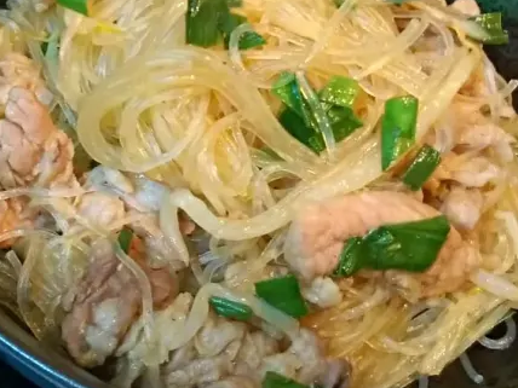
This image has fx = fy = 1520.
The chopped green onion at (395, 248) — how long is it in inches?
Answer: I make the chopped green onion at (395, 248) about 1.0 in.
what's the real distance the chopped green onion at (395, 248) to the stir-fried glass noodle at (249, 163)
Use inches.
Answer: Best guess: 1.5 in.
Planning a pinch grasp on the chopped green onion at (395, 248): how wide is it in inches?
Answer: roughly 0.4 in
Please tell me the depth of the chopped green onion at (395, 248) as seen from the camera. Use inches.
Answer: Maybe 12.3 in.
